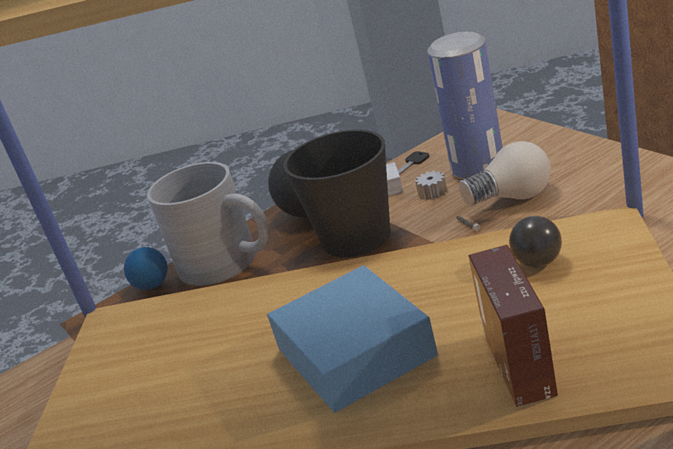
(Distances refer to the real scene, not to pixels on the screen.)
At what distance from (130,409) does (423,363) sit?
0.722 feet

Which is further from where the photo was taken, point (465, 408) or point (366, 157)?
point (366, 157)

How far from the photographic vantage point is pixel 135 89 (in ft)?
11.147

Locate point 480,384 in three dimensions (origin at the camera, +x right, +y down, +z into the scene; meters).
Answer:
(0.096, 0.106, 0.586)

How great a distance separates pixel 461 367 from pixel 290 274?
0.207m

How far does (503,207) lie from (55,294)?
7.242 ft

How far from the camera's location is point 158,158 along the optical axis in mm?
3487

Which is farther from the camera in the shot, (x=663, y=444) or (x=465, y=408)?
(x=465, y=408)

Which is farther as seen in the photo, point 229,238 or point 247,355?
point 229,238

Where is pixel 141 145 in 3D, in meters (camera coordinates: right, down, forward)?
(-0.775, -0.314, 3.514)

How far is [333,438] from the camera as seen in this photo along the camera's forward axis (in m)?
0.575

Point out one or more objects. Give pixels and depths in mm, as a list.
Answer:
- cup (346, 196): 742 mm
- bolt (470, 224): 776 mm

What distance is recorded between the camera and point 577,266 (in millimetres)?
672

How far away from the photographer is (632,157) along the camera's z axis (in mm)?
697

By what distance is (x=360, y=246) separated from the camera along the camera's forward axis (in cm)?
77.7

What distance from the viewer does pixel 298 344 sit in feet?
2.009

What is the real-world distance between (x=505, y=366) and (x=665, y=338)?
11.4 centimetres

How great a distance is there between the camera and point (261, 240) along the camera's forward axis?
0.781 meters
